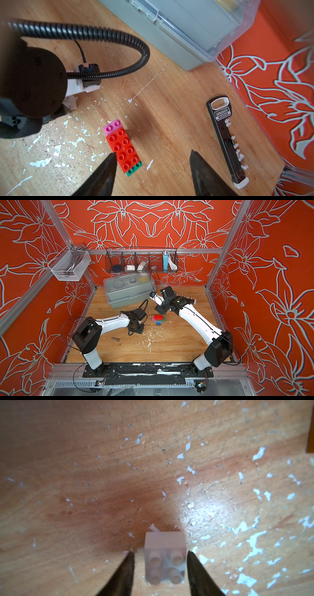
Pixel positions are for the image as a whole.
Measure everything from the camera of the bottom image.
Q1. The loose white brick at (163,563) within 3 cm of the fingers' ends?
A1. yes

